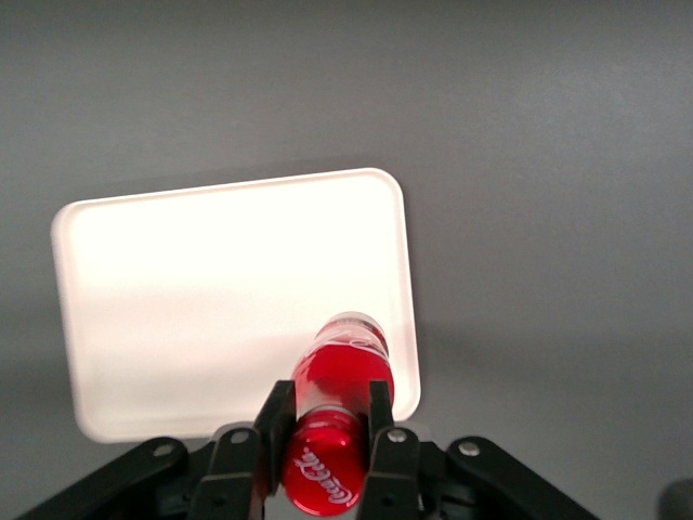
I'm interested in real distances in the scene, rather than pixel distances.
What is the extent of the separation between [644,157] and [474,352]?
265mm

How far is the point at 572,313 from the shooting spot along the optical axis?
0.43m

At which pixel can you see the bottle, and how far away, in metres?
(335,401), 0.155 metres

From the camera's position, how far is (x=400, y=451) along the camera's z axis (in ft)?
0.33

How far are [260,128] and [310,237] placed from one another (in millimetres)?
130

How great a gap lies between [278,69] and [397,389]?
14.38 inches

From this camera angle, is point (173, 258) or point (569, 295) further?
point (173, 258)

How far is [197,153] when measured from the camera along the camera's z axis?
1.497ft

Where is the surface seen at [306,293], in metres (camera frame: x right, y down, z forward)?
(-0.048, 0.035, 0.452)

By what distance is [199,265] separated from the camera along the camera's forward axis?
46.1 cm

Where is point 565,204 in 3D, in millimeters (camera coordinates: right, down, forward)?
(222, -58, 430)

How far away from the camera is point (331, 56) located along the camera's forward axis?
1.442 feet

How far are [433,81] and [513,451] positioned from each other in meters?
0.40

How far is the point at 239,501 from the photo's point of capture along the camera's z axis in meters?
0.09

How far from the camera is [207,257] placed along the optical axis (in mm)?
460

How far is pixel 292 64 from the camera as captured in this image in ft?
1.45

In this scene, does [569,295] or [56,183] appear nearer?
[569,295]
